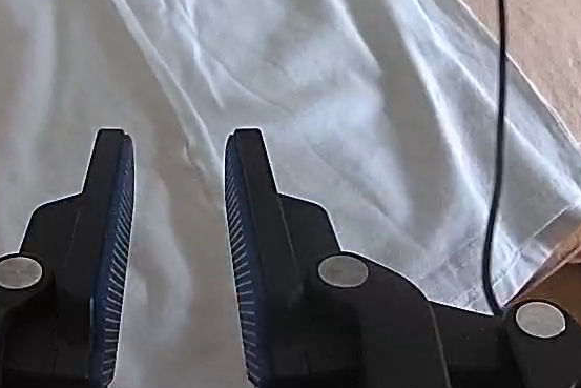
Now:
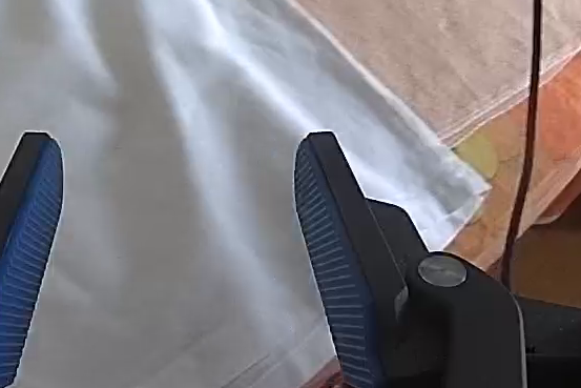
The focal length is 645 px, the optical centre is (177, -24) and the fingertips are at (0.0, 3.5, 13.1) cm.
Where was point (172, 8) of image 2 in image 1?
[408, 11]
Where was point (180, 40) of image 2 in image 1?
[419, 36]
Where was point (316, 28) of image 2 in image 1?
[498, 48]
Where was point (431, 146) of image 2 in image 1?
[575, 147]
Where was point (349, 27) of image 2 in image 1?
[514, 51]
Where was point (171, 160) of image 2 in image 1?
[430, 127]
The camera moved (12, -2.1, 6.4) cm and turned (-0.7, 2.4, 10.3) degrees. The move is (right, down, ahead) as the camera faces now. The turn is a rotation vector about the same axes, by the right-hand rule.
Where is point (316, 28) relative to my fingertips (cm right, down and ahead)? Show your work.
Match in image 1: (498, 48)
Lens distortion: too large to triangulate
Depth by eye ≈ 30.6 cm
Right of the camera = (x − centre x) × depth ÷ focal length = (316 − 177) × 30.6 ÷ 645 = 6.6 cm
Down from the camera = (y − centre y) × depth ÷ focal length = (28 − (-24)) × 30.6 ÷ 645 = 2.5 cm
From the fingertips = (right, down, depth) − fingertips = (6.6, 2.5, 30.6) − (0.0, 3.5, 13.1) = (6.6, -1.0, 17.5) cm
Between the fingers? no
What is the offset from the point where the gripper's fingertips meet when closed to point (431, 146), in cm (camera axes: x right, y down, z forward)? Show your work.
Match in image 1: (575, 147)
Lens distortion: too large to triangulate
Depth by eye ≈ 26.3 cm
Right of the camera ≈ 11.3 cm
Down from the camera ≈ 7.5 cm
From the fingertips = (right, down, depth) − fingertips = (11.3, 7.5, 26.3) − (0.0, 3.5, 13.1) = (11.3, 4.0, 13.2) cm
Between the fingers? no
